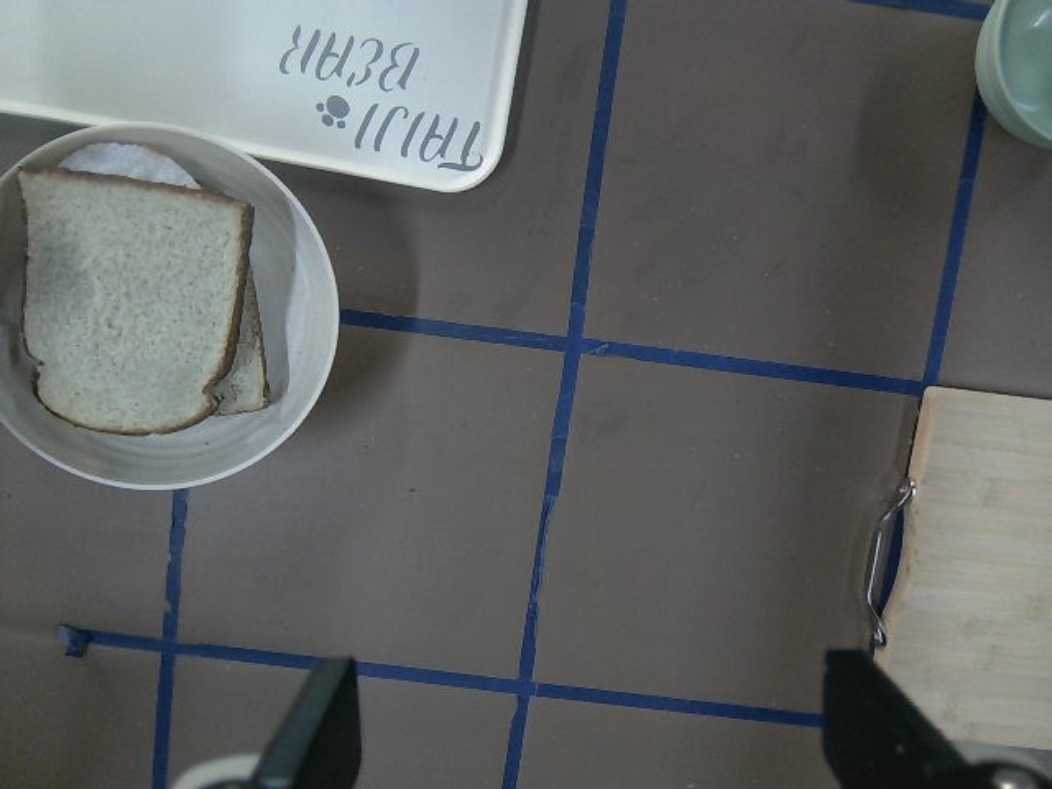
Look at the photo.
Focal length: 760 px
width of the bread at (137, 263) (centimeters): 11
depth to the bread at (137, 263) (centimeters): 40
